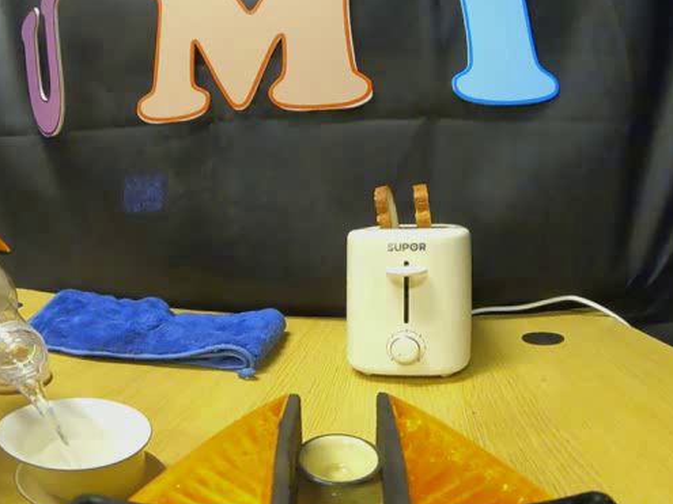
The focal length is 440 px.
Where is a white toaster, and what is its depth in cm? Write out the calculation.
Pixel: (405, 260)
Edge pixels: (347, 300), (471, 300)
Apparent size = 471 - 347 = 124 px
Real size ≈ 12.5 cm
Depth = focal length · real size / apparent size = 440 · 12.5 / 124 = 44.4 cm
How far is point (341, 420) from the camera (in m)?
0.33
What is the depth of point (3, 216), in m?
0.71
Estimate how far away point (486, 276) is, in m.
0.64
